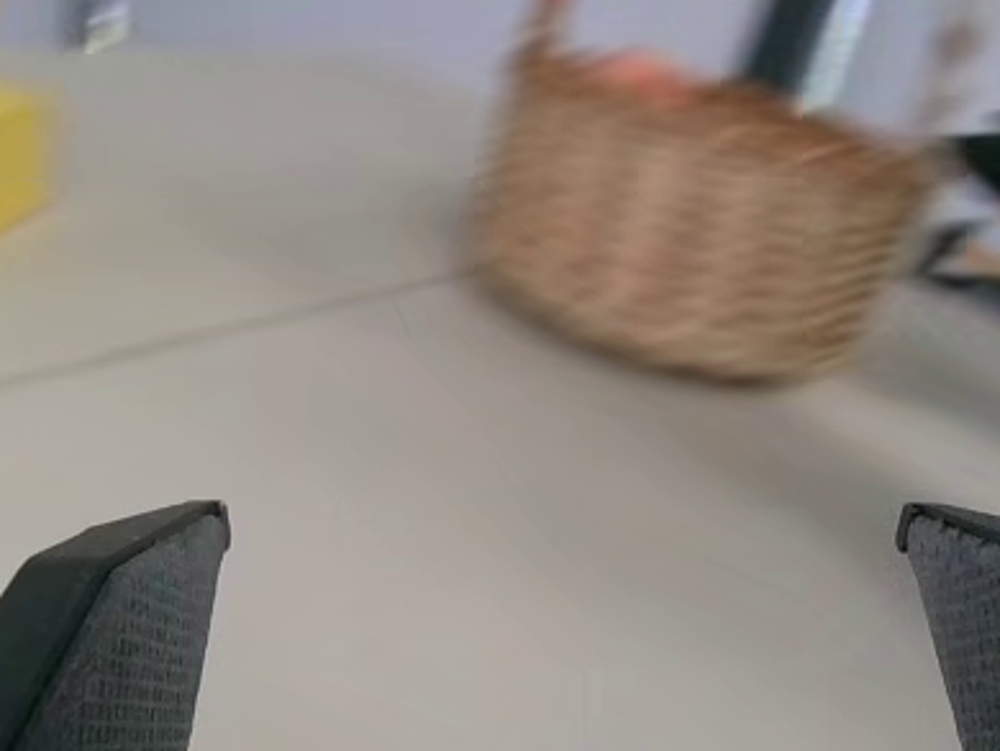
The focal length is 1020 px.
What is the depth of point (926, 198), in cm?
39.2
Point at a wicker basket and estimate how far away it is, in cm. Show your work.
Location: (716, 231)
Edges: (516, 53), (907, 232)
Size in the image = √((907 - 516)² + (232 - 53)²) = 430 px
Real size ≈ 16.9 cm
Depth = focal length · real size / size in the image = 1020 · 16.9 / 430 = 40.1 cm
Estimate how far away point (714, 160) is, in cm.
37.1
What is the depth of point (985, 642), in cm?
8.9
